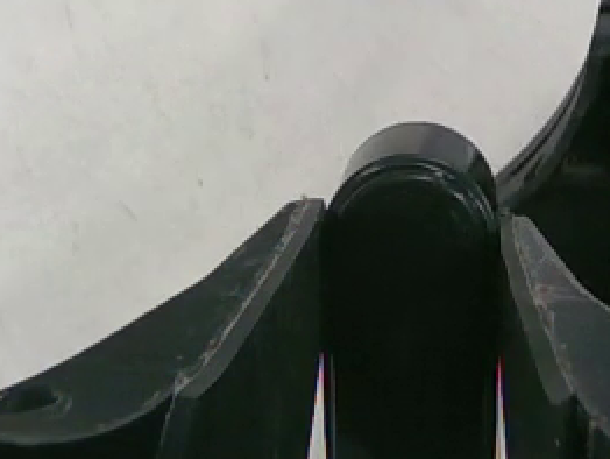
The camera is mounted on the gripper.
[request] how far away is the spot at pixel (x=273, y=248) from the camera in this shot
[reply] 12.3 cm
[request] What's the depth to the spot at pixel (x=12, y=371)?
[reply] 39.7 cm
[request] What is the distance between the spot at pixel (x=166, y=192) and the spot at pixel (x=499, y=92), measured point to point?
[reply] 19.6 cm
[request] Taking depth into account, what's the distance between the spot at pixel (x=15, y=136) and the spot at pixel (x=273, y=248)?
[reply] 34.0 cm
[request] What's the distance to the spot at pixel (x=499, y=92) from the camera position?
[reply] 50.9 cm
[request] Estimate the distance between the camera and the spot at pixel (x=15, y=136).
[reply] 43.6 cm
[request] How far is the spot at pixel (x=497, y=227) from where the picture was taken?
[reply] 13.7 cm
